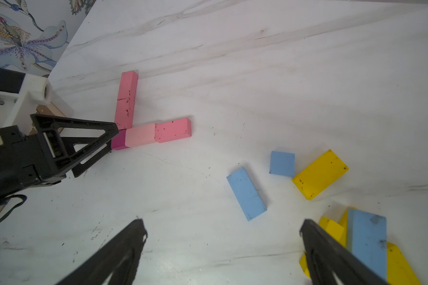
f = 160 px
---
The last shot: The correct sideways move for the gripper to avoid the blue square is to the left.
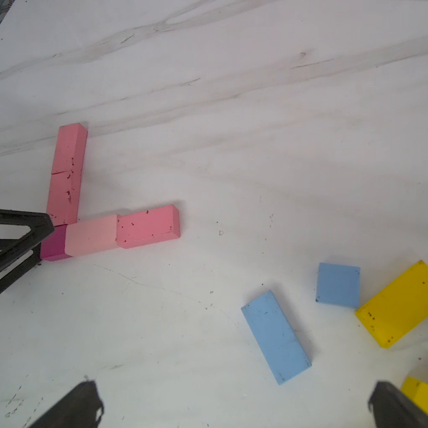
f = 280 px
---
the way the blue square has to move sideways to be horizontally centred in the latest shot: left.
